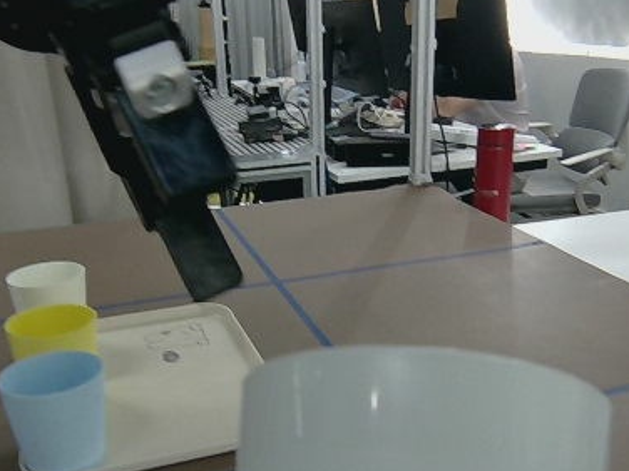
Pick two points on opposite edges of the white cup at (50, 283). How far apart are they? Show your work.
Actual size ~ 7.3 cm
Opposite edges: (8, 289), (84, 280)
Size in the image = sqrt((84 - 8)**2 + (289 - 280)**2) = 77 px
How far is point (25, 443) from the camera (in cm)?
58.2
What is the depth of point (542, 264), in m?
1.03
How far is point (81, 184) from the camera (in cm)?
183.8
